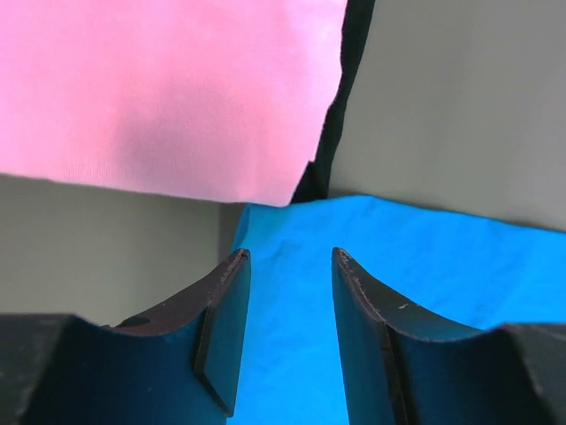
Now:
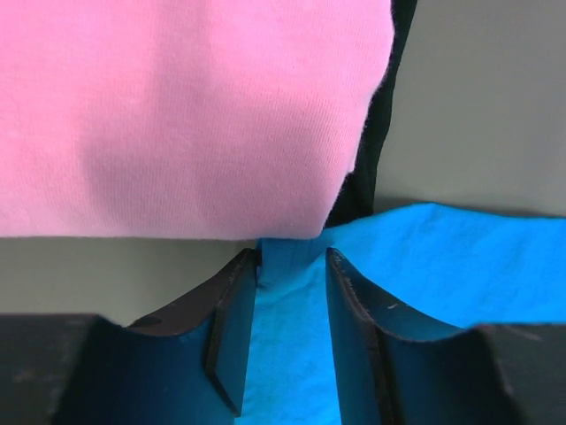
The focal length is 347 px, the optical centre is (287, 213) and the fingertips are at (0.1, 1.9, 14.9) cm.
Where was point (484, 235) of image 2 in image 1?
[408, 222]
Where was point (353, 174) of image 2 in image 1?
[313, 163]
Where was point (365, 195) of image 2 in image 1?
[321, 182]
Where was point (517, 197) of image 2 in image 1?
[432, 195]
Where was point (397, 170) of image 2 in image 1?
[346, 167]
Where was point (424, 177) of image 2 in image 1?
[365, 175]
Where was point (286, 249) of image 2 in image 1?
[263, 215]
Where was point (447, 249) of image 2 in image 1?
[382, 231]
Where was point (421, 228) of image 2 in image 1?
[363, 214]
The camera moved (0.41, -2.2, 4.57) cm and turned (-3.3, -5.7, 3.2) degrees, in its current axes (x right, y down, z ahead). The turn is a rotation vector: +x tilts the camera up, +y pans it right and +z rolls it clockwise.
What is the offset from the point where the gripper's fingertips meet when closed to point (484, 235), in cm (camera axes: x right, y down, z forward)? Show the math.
Same point in image 1: (408, 222)
Lens distortion: small
With the camera's turn undone = (408, 222) rotated by (3.3, 5.7, -3.2) degrees = (448, 194)
Parallax in y = 194 - 235 = -41 px
Pixels from centre = 194 - 213 = -19 px
Depth = (focal length * move down - pixels from centre * move ahead) / parallax = (347 * (-2.2) - (-19) * 4.57) / (-41) = (-763.4 - (-86.83)) / (-41) = -676.57 / (-41) = 16.5 cm
Right of the camera = (x - centre x) * depth / focal length = (484 - 287) * 16.5 / 347 = 9.4 cm
Down from the camera = (y - centre y) * depth / focal length = (235 - 213) * 16.5 / 347 = 1.0 cm
From the fingertips = (right, down, depth) - fingertips = (9.4, 1.0, 16.5) - (0.1, 1.9, 14.9) = (9.3, -0.9, 1.6) cm
Would the fingertips close on that exact spot? no
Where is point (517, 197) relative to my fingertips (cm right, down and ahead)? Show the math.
Same point in image 1: (432, 195)
Lens distortion: small
With the camera's turn undone = (432, 195) rotated by (3.3, 5.7, -3.2) degrees = (473, 164)
Parallax in x = 473 - 517 = -44 px
Pixels from centre = 473 - 287 = 186 px
Depth = (focal length * move right - pixels from centre * move ahead) / parallax = (347 * 0.41 - 186 * 4.57) / (-44) = (142.27 - 850.02) / (-44) = -707.75 / (-44) = 16.1 cm
Right of the camera = (x - centre x) * depth / focal length = (517 - 287) * 16.1 / 347 = 10.7 cm
Down from the camera = (y - centre y) * depth / focal length = (197 - 213) * 16.1 / 347 = -0.7 cm
From the fingertips = (right, down, depth) - fingertips = (10.7, -0.7, 16.1) - (0.1, 1.9, 14.9) = (10.6, -2.6, 1.2) cm
Would the fingertips close on that exact spot? no
